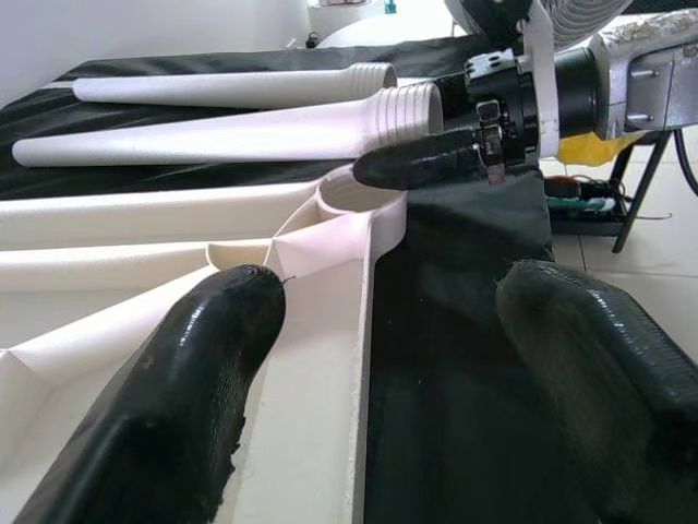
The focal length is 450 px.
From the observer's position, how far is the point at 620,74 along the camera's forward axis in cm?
22.8

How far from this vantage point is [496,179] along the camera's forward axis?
0.887ft

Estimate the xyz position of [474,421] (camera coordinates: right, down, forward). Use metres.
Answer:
(0.061, 0.080, 0.217)

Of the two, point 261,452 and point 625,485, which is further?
point 261,452

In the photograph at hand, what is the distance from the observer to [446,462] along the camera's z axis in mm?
204

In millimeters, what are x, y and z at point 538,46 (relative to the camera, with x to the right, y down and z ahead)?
(102, -118, 236)

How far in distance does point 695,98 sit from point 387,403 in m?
0.23

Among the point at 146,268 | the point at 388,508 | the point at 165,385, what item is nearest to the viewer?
the point at 165,385

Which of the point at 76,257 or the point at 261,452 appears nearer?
the point at 261,452

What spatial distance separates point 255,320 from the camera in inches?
3.23

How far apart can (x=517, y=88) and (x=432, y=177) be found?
0.07 m

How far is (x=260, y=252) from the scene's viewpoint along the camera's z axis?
263 millimetres

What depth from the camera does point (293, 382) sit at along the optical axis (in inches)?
8.89

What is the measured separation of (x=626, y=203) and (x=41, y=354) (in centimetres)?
116.5

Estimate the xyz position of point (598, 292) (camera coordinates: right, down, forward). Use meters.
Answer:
(0.041, 0.005, 0.072)

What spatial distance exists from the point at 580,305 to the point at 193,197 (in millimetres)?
290

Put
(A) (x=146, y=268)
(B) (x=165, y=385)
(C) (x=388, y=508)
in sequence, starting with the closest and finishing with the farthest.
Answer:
1. (B) (x=165, y=385)
2. (C) (x=388, y=508)
3. (A) (x=146, y=268)

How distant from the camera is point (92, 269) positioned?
0.903 feet

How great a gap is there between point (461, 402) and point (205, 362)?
7.40 inches

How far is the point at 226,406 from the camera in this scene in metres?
0.07

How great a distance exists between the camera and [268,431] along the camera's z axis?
0.21 m

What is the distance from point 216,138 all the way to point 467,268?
0.740ft

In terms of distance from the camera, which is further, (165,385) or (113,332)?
(113,332)
